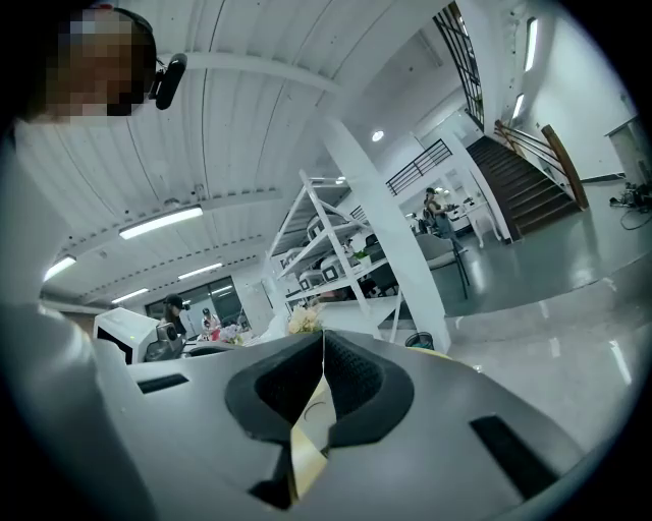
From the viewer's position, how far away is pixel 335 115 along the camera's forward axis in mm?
1336

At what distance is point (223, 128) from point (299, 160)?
107.8cm

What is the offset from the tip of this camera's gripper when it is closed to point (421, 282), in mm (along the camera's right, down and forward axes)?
(814, 168, 1086)

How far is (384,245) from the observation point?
130.8 cm

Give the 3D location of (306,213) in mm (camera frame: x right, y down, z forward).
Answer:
(-235, -489, 1682)

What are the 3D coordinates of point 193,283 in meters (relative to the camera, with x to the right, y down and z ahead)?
(-4.582, 0.916, 4.251)

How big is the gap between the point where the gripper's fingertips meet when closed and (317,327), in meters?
0.458

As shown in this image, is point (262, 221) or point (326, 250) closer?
point (326, 250)

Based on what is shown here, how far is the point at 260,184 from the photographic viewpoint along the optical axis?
2244 mm

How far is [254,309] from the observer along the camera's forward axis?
15.866 ft

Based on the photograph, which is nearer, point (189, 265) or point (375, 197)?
point (375, 197)

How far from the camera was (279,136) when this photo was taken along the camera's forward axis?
1.571m

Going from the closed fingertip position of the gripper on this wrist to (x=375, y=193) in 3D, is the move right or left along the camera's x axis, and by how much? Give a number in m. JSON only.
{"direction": "right", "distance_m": 0.426}

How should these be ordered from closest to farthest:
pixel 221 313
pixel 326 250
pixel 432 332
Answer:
pixel 432 332 → pixel 326 250 → pixel 221 313

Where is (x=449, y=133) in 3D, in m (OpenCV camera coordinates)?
(4.525, -4.546, 3.839)

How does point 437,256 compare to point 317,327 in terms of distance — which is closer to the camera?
point 317,327

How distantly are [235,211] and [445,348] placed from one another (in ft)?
11.798

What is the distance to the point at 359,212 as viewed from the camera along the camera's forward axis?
6.610 meters

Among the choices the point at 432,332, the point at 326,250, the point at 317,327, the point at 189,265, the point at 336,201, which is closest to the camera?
the point at 317,327

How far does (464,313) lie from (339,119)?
2.334 meters

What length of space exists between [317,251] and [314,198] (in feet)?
2.763

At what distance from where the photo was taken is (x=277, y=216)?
345.7cm

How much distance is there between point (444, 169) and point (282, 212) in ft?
18.947

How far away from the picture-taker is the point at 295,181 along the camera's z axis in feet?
7.461

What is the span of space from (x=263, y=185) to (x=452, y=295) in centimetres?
306.7

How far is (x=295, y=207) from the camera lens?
4.602 feet

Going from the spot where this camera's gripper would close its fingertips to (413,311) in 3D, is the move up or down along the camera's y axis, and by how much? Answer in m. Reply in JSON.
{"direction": "down", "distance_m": 0.446}
